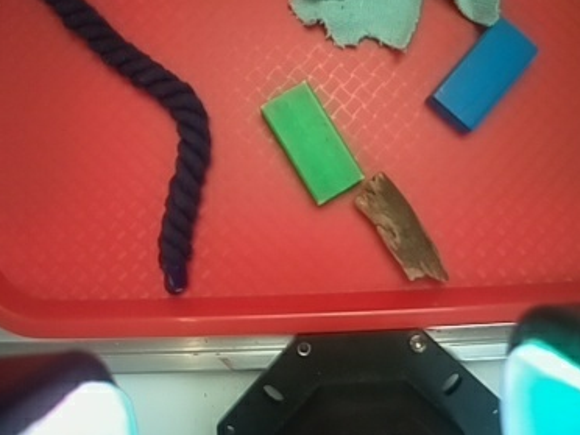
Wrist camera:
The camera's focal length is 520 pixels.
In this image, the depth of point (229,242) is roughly 11.5 in.
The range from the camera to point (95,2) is 11.8 in.
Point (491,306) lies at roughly 10.7 in from the camera.
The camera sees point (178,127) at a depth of 11.5 in.
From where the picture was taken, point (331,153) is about 11.2 in away.
